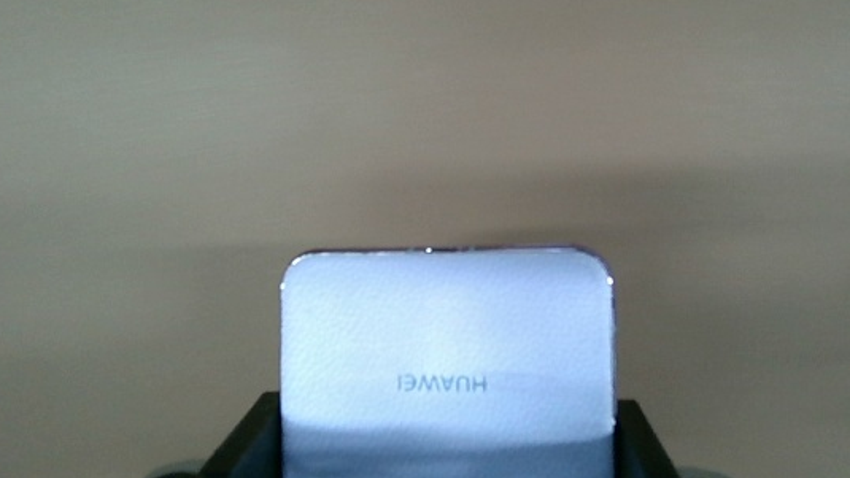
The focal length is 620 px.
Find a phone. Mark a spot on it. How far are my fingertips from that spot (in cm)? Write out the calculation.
Where the fingertips would meet: at (457, 418), depth ≈ 16.4 cm
Phone: at (450, 373), depth ≈ 13.8 cm
Ahead = object depth - fingertip depth = 13.8 - 16.4 = -2.6 cm
Right of the fingertips ≈ 0.0 cm
Down from the fingertips ≈ -1.9 cm
Distance = √(ahead² + right² + down²) = √((-2.6)² + 0.0² + (-1.9)²) = 3.2 cm
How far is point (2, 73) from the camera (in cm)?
23.1
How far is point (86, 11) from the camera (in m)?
0.231
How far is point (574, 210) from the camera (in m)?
0.251
